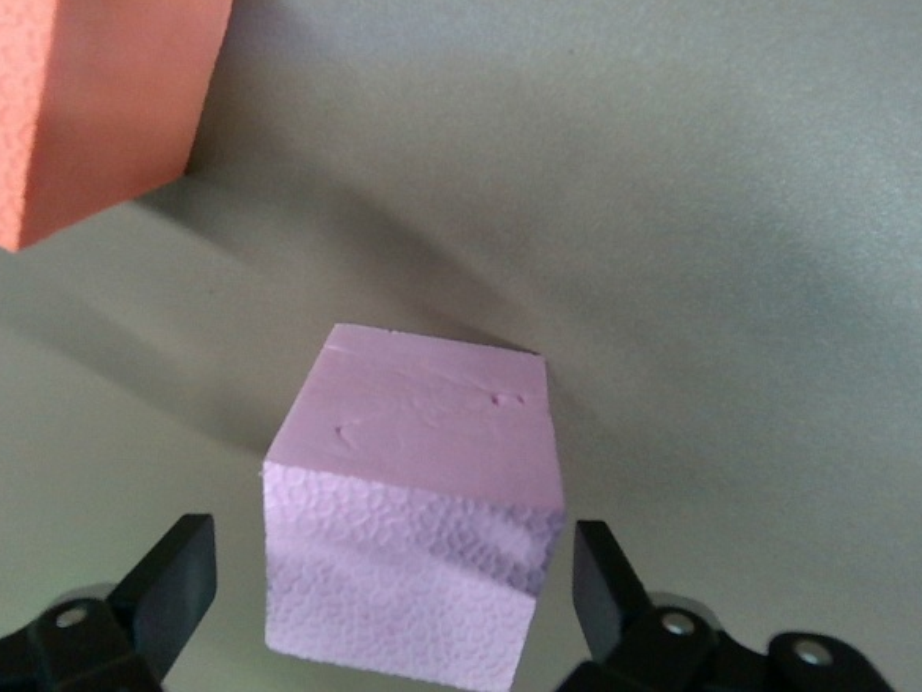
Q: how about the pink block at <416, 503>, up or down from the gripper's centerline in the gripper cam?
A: up
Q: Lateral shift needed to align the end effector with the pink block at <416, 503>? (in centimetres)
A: 0.7 centimetres right
